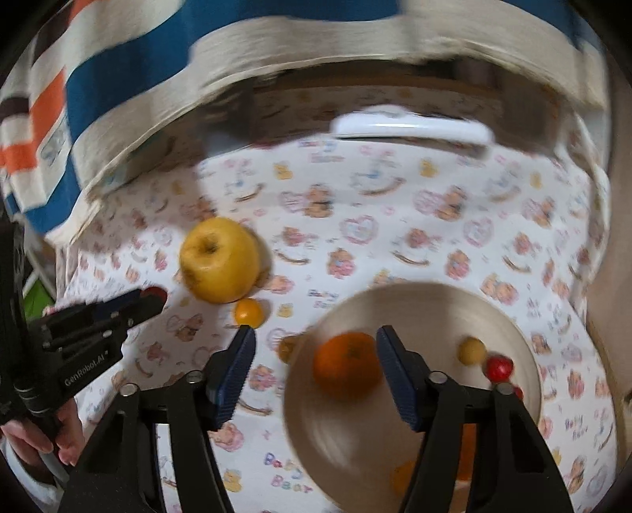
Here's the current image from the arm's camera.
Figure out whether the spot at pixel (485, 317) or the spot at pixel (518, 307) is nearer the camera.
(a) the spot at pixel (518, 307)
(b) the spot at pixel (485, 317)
b
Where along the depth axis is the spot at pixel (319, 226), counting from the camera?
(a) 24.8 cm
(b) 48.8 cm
a
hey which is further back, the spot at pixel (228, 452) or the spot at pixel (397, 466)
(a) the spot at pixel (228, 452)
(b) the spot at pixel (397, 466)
a
